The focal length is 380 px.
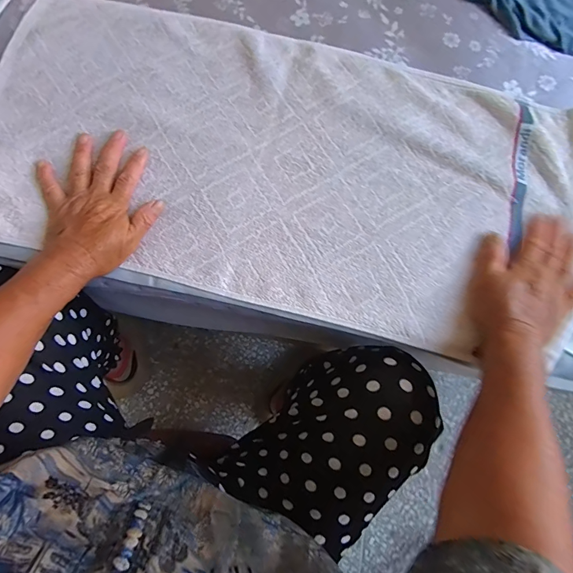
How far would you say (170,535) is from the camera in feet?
0.959

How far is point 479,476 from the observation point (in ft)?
1.057

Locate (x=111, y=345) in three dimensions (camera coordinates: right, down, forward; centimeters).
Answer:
(-29.7, 9.8, 62.7)

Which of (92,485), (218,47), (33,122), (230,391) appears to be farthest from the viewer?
(230,391)

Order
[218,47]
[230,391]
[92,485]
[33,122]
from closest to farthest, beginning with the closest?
[92,485] < [33,122] < [218,47] < [230,391]

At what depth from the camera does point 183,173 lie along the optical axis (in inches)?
16.36

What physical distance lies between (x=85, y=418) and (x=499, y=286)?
1.667 ft

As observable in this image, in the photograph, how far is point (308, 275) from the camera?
414 mm

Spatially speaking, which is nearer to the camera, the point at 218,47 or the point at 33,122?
the point at 33,122

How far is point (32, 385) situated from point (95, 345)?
0.126 m

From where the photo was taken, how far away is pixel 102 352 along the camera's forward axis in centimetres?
57.3

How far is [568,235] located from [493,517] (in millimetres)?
314

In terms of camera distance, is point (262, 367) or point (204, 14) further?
point (262, 367)

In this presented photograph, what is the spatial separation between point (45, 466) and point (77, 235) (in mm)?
208

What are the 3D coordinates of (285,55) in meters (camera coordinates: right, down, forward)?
(-0.002, -0.283, 0.447)

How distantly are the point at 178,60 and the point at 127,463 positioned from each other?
1.470 ft

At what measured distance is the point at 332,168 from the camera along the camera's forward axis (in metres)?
0.427

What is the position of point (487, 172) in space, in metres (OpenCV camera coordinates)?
(0.226, -0.130, 0.432)

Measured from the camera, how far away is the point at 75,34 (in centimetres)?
42.7

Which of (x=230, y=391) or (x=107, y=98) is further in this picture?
(x=230, y=391)

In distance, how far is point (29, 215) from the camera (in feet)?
1.319

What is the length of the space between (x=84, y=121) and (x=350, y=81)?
31.4 cm

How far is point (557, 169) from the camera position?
0.442 meters
